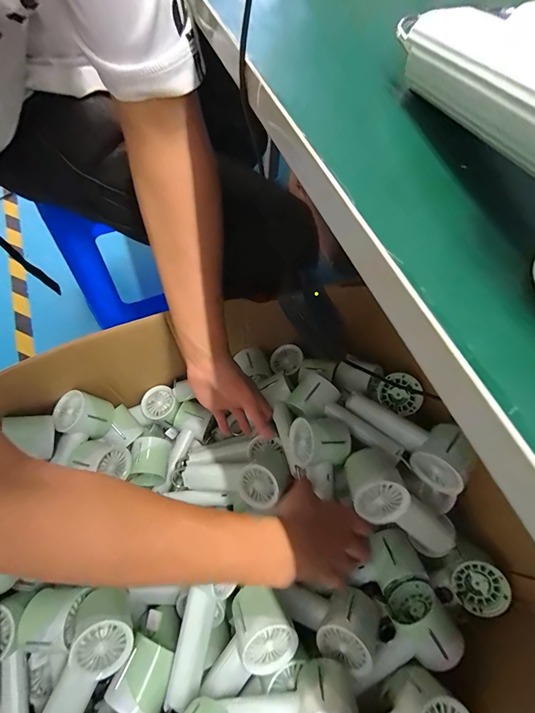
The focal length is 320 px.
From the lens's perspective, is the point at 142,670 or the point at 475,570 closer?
the point at 142,670

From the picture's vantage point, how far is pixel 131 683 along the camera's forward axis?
333 millimetres

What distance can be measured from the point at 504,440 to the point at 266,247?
0.36 meters

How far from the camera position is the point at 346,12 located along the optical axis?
364 mm

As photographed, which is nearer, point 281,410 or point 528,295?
point 528,295

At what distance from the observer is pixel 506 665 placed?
1.306 feet

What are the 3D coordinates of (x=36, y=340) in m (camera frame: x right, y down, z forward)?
(-0.665, -0.044, 0.913)

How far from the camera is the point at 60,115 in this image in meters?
0.36

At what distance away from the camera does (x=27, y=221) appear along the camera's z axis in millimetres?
1068

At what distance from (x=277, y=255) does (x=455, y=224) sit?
0.979ft

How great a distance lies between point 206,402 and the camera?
0.44 meters

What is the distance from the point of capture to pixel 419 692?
335 mm

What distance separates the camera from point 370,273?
0.13m

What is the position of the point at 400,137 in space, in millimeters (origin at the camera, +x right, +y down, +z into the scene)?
(66, -109, 165)

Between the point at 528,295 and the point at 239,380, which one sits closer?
the point at 528,295

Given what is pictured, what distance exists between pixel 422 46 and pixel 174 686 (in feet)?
1.85

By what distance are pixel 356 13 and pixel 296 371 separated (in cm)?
45.9

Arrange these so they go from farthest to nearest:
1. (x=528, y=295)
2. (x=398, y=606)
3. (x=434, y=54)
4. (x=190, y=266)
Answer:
(x=398, y=606) → (x=190, y=266) → (x=434, y=54) → (x=528, y=295)

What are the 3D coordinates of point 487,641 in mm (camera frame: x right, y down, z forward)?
(288, 374, 419)

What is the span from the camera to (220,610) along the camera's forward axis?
0.40 metres

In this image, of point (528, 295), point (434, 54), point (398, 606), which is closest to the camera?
point (528, 295)

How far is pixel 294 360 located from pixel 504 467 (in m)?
0.50

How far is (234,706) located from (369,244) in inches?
18.34
